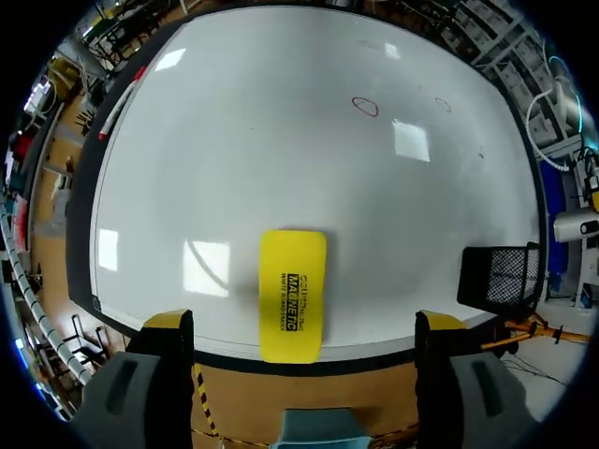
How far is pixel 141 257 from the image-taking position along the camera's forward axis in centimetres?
15.3

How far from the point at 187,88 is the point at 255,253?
22.9 cm

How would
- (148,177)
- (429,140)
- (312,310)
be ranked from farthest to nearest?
1. (429,140)
2. (148,177)
3. (312,310)

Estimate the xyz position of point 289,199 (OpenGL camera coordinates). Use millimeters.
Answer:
(-13, 26, -171)

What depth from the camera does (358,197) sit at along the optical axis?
6.94 inches

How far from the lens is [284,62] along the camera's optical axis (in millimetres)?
184

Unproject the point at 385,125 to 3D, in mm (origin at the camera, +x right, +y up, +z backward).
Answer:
(90, 116, -186)

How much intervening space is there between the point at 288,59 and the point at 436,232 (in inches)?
10.94

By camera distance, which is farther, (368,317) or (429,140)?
(429,140)

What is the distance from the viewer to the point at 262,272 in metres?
0.137

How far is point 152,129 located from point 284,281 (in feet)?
0.772

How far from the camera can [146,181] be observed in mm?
160

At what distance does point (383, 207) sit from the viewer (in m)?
0.177

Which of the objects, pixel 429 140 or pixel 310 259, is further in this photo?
pixel 429 140

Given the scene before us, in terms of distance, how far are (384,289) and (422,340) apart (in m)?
0.106

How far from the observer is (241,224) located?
0.166m

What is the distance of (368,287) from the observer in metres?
0.170

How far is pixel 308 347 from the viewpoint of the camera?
13.4cm

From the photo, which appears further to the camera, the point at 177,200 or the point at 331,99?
the point at 331,99

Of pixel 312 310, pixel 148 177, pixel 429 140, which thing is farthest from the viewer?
pixel 429 140

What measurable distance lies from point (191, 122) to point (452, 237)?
1.063 ft

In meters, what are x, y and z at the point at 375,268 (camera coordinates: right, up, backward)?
(0.066, -0.037, -0.172)

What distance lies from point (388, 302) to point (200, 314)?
0.181m
